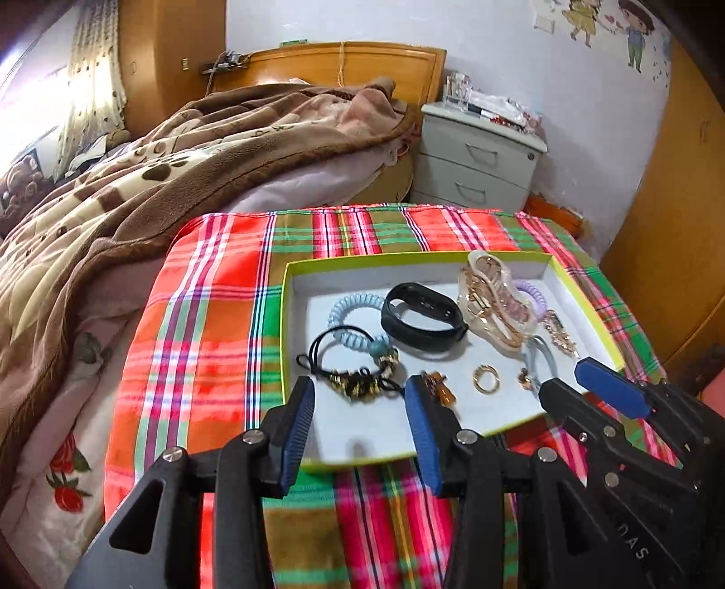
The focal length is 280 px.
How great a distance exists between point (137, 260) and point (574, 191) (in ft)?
4.944

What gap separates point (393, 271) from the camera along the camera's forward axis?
0.235m

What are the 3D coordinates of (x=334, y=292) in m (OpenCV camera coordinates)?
(-0.020, -0.016, 0.235)

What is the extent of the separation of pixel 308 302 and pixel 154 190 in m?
0.446

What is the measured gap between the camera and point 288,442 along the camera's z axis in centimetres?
7.8

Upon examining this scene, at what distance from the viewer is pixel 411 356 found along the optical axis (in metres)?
0.199

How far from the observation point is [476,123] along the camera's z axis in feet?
2.094

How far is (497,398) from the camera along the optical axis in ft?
0.586

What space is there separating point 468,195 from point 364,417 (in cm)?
86.7

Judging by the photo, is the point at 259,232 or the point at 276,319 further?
the point at 259,232

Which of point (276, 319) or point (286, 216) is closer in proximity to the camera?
point (276, 319)

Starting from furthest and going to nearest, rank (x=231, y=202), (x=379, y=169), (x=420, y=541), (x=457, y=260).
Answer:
(x=379, y=169) → (x=231, y=202) → (x=457, y=260) → (x=420, y=541)

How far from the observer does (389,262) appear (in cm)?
23.0

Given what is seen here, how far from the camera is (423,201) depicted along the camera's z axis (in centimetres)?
90.3

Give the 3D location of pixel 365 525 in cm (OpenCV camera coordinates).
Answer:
(0.4, 12.1, 12.4)

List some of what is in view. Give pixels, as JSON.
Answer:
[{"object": "beaded black cord", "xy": [358, 378]}]

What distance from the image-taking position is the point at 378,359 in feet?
0.614

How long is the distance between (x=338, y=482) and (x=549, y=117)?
4.673 ft
